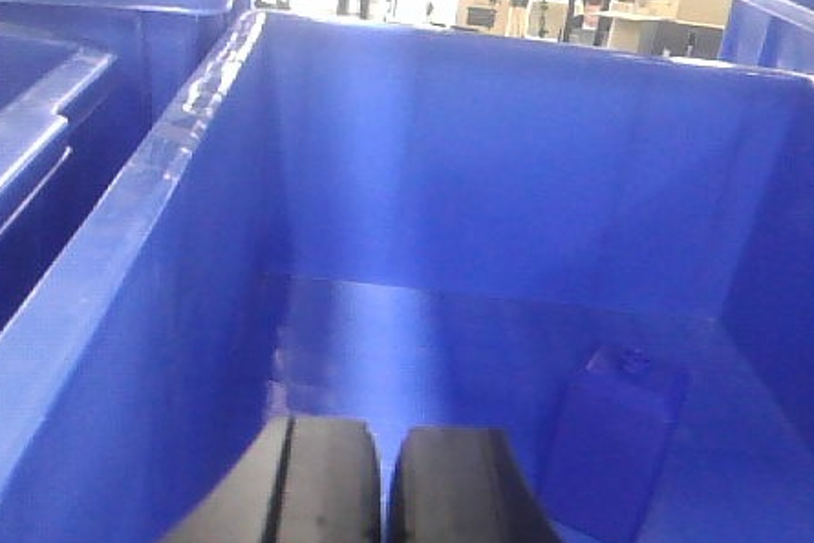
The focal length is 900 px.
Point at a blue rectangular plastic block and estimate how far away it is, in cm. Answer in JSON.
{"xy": [624, 399], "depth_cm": 36.9}
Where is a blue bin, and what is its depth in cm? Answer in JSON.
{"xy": [399, 233], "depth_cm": 58.2}
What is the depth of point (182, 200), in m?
0.279
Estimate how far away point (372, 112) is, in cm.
55.1
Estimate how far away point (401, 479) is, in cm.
10.5
